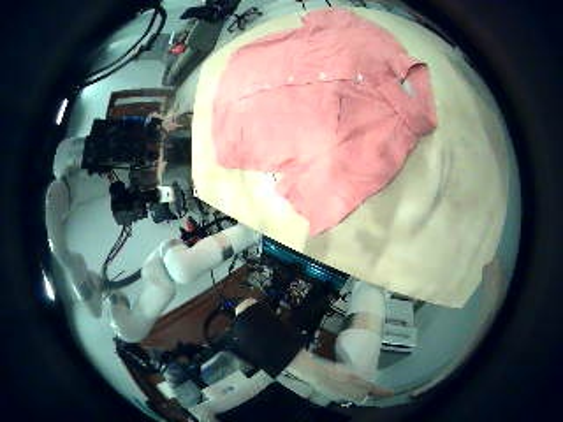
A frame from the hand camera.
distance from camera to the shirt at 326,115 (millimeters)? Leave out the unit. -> 222
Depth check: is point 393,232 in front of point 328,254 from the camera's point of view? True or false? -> true
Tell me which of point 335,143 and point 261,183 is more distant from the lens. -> point 261,183
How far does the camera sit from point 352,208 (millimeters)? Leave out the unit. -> 230
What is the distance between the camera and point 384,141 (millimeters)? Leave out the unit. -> 172
